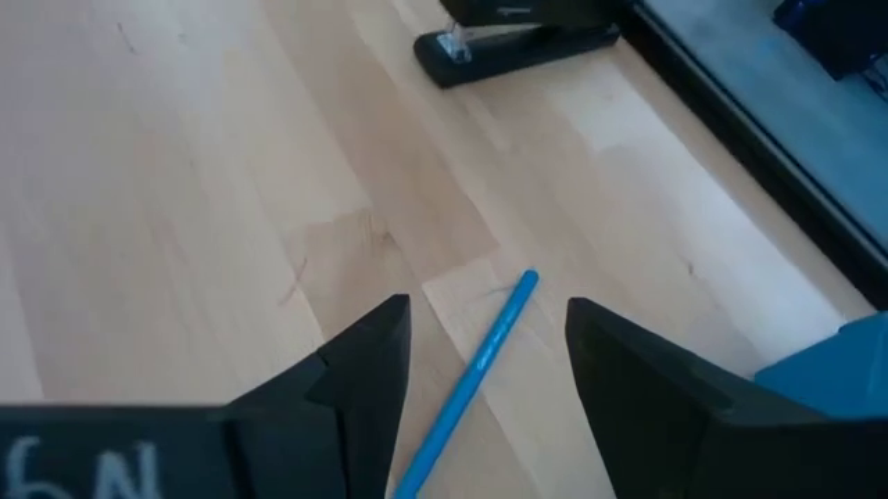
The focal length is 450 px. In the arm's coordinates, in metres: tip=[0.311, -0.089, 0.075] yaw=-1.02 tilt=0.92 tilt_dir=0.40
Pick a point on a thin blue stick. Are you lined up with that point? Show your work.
Thin blue stick: at (472, 374)
Spot straight below the gripper: (429, 400)
Offset right in the picture ≈ 0.018 m
Offset up in the picture ≈ 0.010 m
Picture right, in the arm's axes = (cos(yaw), sin(yaw)) = (cos(-1.02), sin(-1.02)) = (0.523, -0.852)
Picture up, in the arm's axes = (-sin(yaw), cos(yaw)) = (0.852, 0.523)
Move = offset right × picture right + offset up × picture up = 0.018 × (0.523, -0.852) + 0.010 × (0.852, 0.523) = (0.018, -0.010) m
Target = tip + move = (0.311, -0.089) + (0.018, -0.010) = (0.329, -0.099) m
Length of the move = √(0.018² + (-0.010)²) = 0.021 m
Lined up (within 0.02 m)? 0.021 ≥ 0.02, so no
